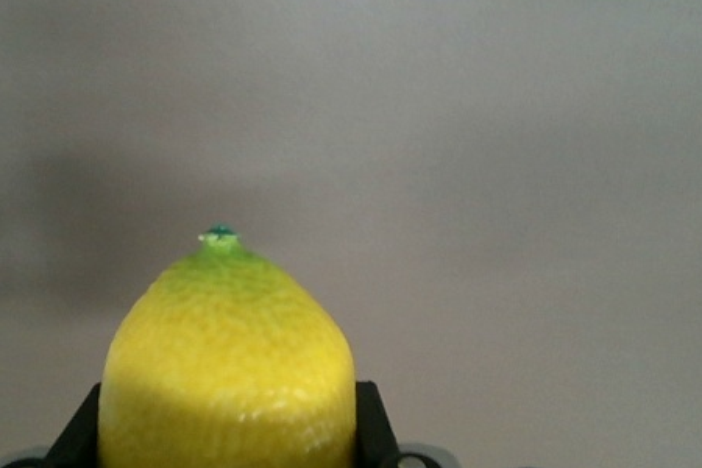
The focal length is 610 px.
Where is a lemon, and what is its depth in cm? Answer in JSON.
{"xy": [228, 401], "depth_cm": 11.1}
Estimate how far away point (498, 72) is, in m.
0.297
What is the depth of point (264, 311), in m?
0.123
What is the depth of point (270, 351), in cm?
11.7
